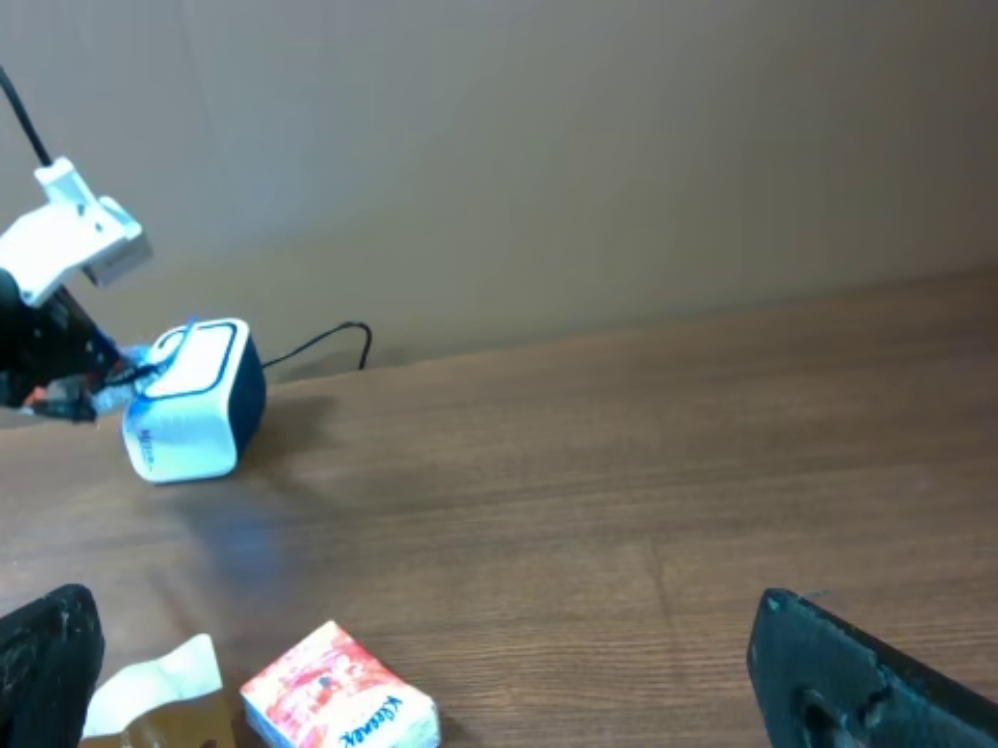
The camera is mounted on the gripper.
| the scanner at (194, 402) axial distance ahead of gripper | 14.9 inches |
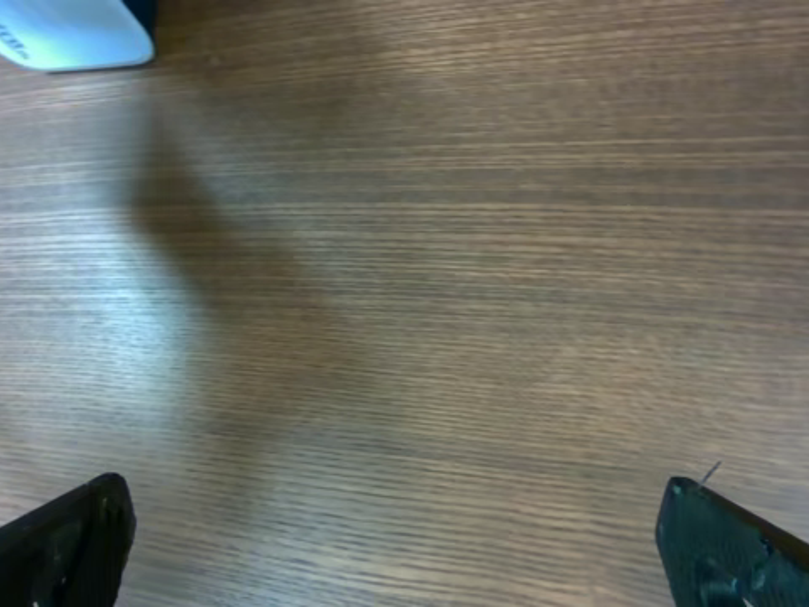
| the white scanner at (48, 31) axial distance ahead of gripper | 7.8 inches |
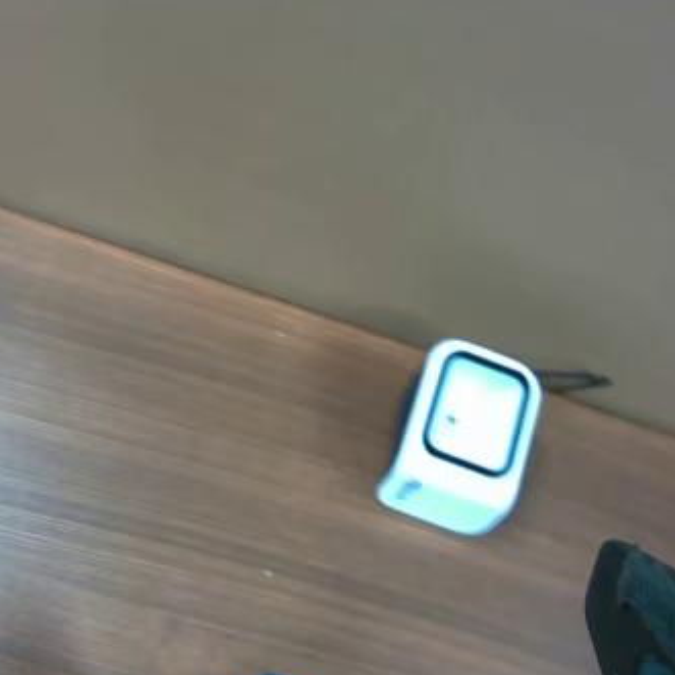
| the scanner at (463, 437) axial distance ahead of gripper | 13.1 inches |
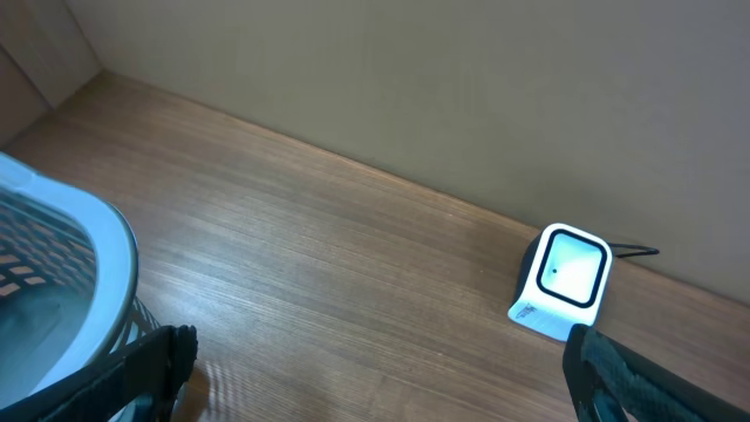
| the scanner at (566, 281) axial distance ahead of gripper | 11.9 inches |
